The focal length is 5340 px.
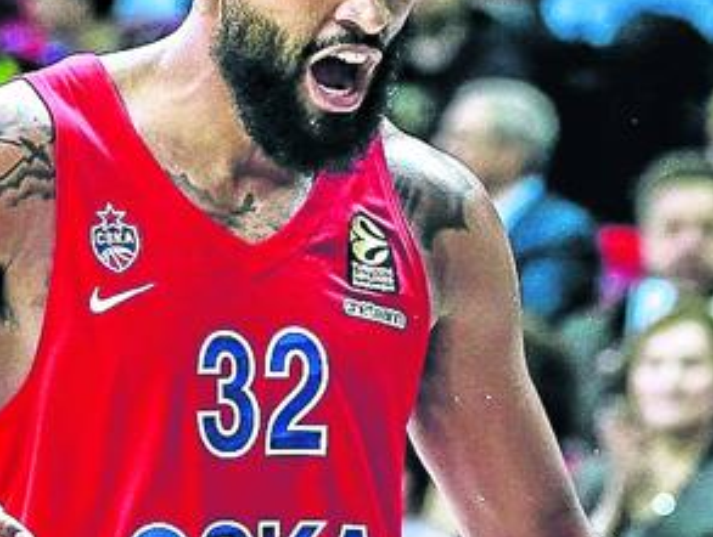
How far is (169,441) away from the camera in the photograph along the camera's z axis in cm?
643

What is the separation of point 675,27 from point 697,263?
48.0 inches

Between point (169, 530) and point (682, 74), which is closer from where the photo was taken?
point (169, 530)

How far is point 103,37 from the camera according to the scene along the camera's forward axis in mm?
16610

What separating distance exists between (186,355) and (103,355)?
11 cm

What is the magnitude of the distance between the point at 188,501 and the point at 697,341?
6.43m

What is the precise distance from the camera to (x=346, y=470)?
6.60m

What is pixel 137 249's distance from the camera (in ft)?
21.3

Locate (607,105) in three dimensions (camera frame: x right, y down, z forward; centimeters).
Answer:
(68, -44, 1441)

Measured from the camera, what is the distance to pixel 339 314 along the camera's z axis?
663cm

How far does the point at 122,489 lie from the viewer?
21.0ft

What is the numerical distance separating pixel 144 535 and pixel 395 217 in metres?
0.71

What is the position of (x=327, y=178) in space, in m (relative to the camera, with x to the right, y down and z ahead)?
(-0.04, -0.12, 6.83)

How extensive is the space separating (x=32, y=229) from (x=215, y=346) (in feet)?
0.87

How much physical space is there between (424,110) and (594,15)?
581mm

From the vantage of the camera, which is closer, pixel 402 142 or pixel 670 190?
pixel 402 142

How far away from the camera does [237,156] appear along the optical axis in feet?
22.0

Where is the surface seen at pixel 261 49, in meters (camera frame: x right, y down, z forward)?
(-0.12, -0.27, 6.57)

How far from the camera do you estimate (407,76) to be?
14.8 m

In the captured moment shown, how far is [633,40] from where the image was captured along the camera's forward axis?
47.4 ft

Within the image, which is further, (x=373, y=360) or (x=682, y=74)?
(x=682, y=74)
